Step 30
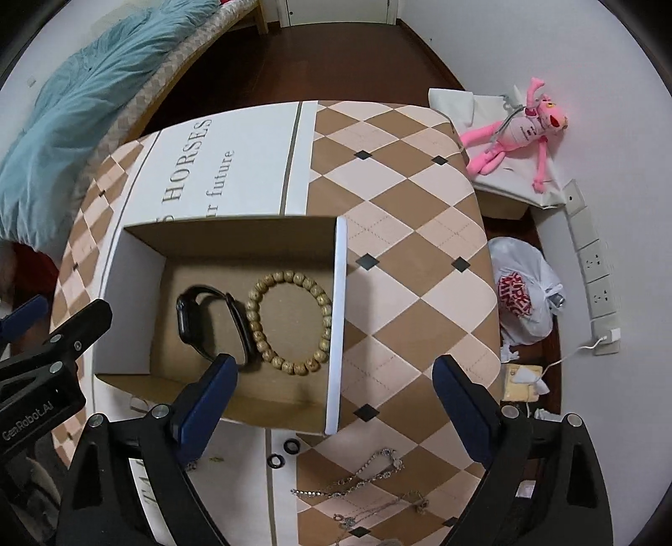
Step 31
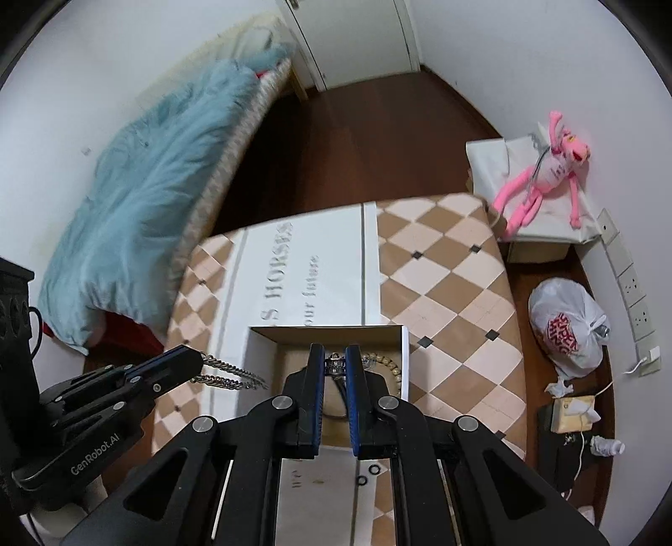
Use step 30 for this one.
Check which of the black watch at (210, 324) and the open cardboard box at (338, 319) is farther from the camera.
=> Measured from the camera, the farther of the black watch at (210, 324) and the open cardboard box at (338, 319) is the black watch.
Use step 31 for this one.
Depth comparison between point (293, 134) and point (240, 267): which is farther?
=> Comparing point (293, 134) with point (240, 267), the object at greater depth is point (293, 134).
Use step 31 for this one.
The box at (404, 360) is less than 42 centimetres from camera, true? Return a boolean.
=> True
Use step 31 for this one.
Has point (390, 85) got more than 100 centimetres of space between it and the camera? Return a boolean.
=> True
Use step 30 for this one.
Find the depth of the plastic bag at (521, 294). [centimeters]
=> The picture puts the plastic bag at (521, 294) at a depth of 45.5 centimetres.
